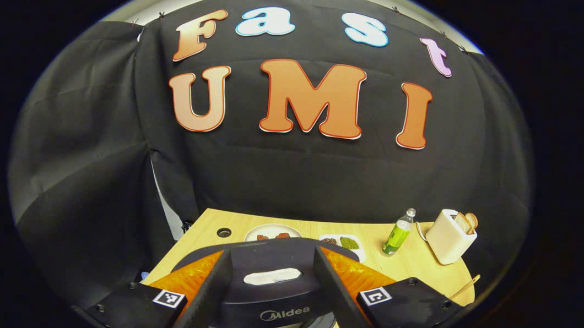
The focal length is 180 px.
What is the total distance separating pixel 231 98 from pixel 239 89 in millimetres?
52

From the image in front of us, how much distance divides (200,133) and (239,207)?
17.24 inches

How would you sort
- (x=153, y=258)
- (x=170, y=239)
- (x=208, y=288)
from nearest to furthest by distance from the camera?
(x=208, y=288)
(x=153, y=258)
(x=170, y=239)

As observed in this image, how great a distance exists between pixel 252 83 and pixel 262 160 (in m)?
0.335

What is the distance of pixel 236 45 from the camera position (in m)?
0.505

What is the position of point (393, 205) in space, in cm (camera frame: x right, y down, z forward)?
(46.7, 19.6, 68.7)

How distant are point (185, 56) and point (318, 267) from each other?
2.884 ft

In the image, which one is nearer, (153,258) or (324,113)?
(324,113)

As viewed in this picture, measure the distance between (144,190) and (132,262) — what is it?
0.490m

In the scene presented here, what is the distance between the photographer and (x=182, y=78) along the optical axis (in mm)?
566

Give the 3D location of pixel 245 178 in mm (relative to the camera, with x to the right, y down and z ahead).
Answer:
(-194, 69, 723)

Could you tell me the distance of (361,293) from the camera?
2.60 inches

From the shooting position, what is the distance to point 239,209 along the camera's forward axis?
806 mm

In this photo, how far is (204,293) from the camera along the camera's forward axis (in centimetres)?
6.4

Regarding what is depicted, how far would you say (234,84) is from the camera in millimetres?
565

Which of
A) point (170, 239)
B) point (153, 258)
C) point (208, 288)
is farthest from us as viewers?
point (170, 239)

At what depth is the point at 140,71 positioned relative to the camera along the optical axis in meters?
0.527

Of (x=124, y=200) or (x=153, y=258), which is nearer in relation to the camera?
(x=124, y=200)

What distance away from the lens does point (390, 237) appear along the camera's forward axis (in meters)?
0.466

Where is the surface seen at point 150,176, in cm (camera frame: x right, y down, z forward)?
(-76.4, 6.0, 72.6)

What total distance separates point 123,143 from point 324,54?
0.943 metres

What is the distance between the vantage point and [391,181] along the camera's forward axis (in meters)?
0.651

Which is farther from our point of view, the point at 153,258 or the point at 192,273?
the point at 153,258
